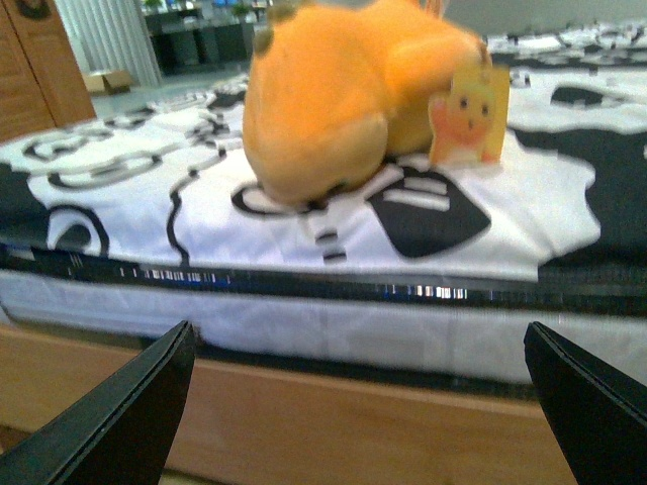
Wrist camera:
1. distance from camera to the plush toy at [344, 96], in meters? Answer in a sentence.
It's about 0.266 m away.
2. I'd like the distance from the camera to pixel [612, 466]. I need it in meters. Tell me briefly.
Looks like 0.074 m.
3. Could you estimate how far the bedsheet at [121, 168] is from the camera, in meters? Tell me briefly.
Looks like 0.388 m.
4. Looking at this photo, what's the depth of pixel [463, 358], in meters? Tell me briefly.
Roughly 0.256 m.
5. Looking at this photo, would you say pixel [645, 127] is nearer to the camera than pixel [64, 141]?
yes
